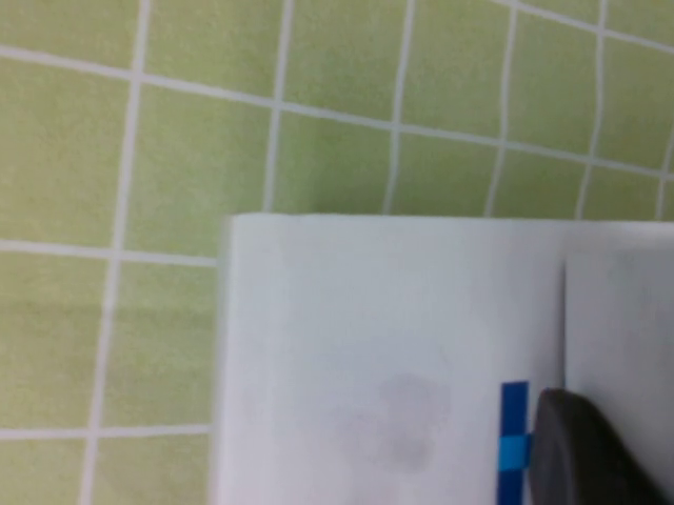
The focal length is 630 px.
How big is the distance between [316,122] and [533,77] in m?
0.101

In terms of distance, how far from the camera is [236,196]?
0.696ft

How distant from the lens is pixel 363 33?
0.751ft

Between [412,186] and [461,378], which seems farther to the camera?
[412,186]

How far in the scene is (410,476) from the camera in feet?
0.396

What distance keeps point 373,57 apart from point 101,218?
11.1 cm

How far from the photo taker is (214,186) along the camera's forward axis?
0.687 feet

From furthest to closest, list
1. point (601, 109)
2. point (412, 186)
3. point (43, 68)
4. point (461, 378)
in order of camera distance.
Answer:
point (601, 109) → point (412, 186) → point (43, 68) → point (461, 378)

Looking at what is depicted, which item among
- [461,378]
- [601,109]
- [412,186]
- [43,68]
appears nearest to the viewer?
[461,378]

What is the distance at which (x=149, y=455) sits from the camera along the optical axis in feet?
0.677

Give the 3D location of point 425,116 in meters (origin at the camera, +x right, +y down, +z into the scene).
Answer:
(0.037, -0.055, 0.241)

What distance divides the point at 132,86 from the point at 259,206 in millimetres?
54

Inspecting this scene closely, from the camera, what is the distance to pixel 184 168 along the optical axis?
0.674 feet

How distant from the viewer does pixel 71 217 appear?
19.4 cm

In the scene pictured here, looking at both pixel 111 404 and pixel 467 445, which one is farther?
pixel 111 404

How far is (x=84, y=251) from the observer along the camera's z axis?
0.196 meters

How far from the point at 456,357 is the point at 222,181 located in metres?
0.115

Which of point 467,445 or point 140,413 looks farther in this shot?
point 140,413

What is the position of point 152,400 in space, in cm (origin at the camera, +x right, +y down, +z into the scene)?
(-5.7, 4.5, 20.5)

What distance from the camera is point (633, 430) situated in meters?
0.098

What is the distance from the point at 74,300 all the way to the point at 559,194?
0.193m

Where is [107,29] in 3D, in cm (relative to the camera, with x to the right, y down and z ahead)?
(-6.7, -7.0, 19.5)
